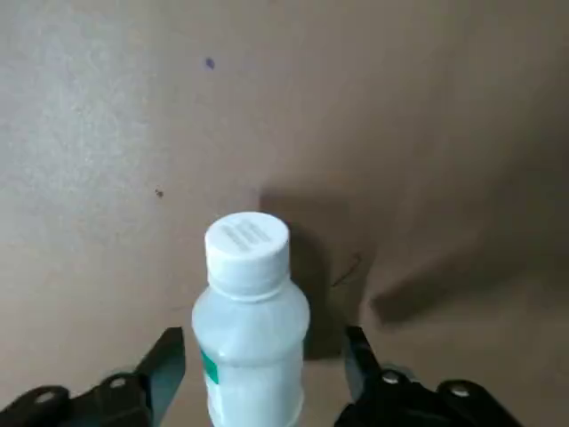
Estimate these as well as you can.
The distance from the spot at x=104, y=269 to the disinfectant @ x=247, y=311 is 9cm.
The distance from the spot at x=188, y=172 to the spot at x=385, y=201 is 8cm.
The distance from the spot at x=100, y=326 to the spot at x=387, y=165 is 17cm.
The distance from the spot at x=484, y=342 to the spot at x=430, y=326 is 3cm.
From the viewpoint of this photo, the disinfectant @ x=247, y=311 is 12cm away.
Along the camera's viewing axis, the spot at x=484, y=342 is 16cm out.
